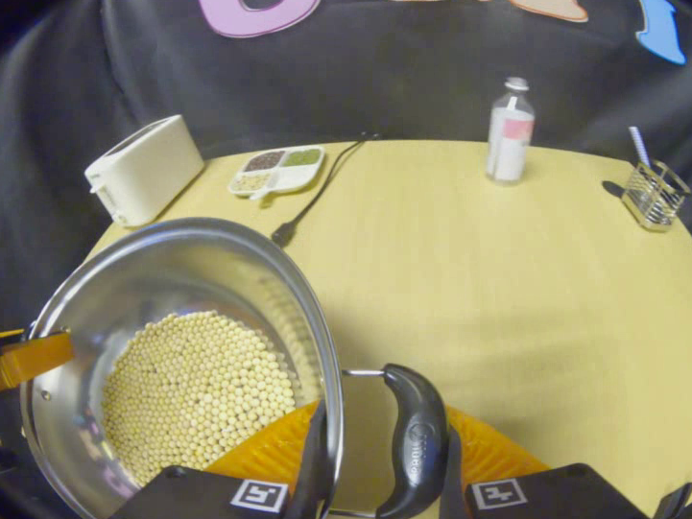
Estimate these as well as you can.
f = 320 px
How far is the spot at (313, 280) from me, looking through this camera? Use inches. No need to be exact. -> 14 inches
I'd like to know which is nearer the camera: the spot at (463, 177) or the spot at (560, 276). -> the spot at (560, 276)
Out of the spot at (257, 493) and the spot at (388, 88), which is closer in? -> the spot at (257, 493)
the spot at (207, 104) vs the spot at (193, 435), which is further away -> the spot at (207, 104)
